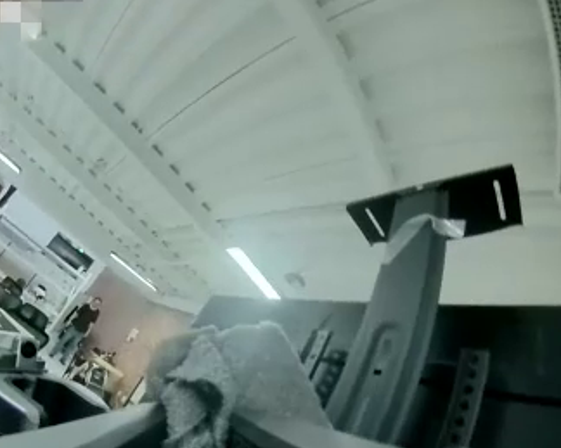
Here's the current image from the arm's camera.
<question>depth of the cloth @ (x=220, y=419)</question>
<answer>About 71 mm.</answer>
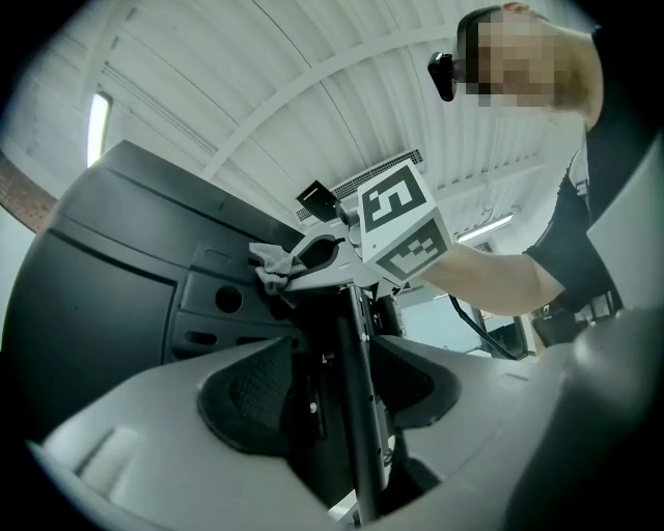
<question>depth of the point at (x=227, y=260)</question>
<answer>About 170 mm.</answer>
